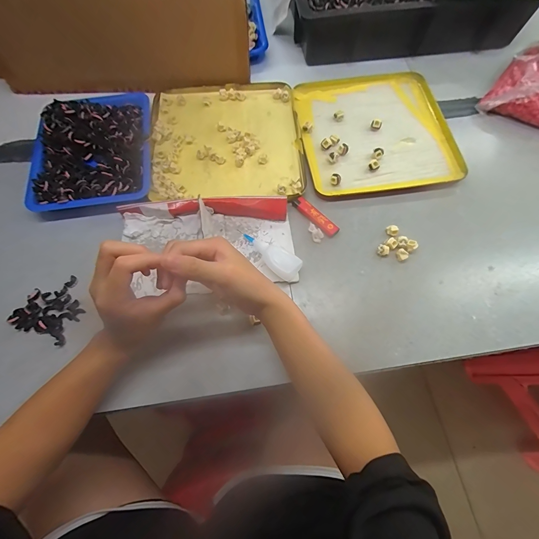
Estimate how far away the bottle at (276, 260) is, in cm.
39.1
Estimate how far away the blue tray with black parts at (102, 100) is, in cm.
45.7
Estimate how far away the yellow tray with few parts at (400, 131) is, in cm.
49.0
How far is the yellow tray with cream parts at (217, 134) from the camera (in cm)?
48.0
